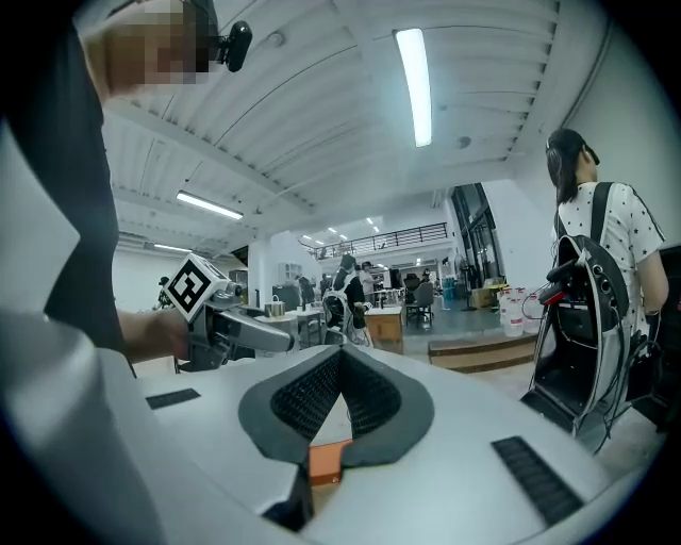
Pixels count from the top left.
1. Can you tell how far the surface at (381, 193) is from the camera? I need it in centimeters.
271.6 centimeters
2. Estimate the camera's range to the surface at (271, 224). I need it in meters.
3.801 meters
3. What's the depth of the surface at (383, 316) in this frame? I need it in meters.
2.218 meters
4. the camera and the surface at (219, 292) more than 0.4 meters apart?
no
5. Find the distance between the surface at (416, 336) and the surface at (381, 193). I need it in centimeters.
252.6 centimeters
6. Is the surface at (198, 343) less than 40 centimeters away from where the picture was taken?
yes
